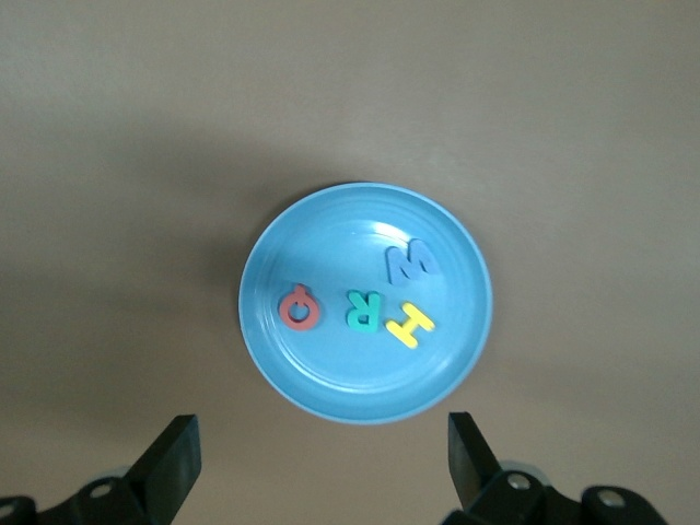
1. Judging from the image, how far is pixel (671,43) from the sky-blue round plate near (317,387)?
Looks like 37.8 cm.
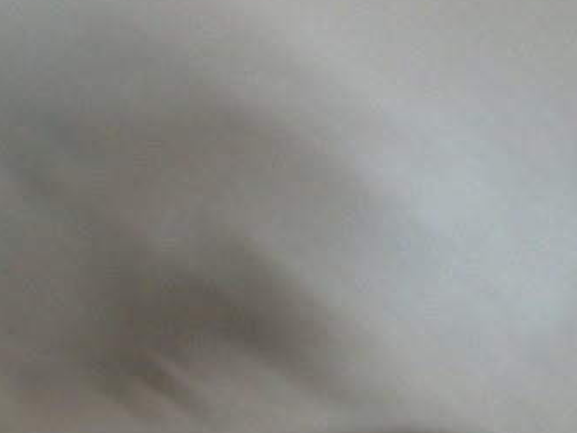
2. Judging from the image, how far is pixel (59,49) from pixel (51,30)?
Looks like 0.7 cm.
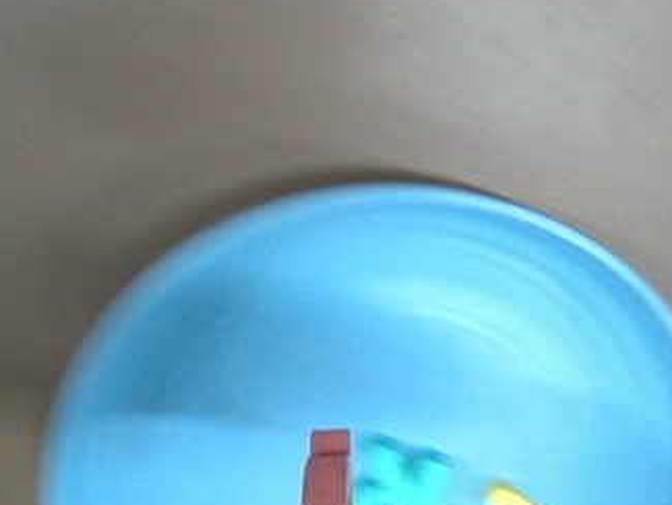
3. Judging from the image, how far is the blue plate near (236,371) from pixel (137,270)?
Looks like 4.0 cm.
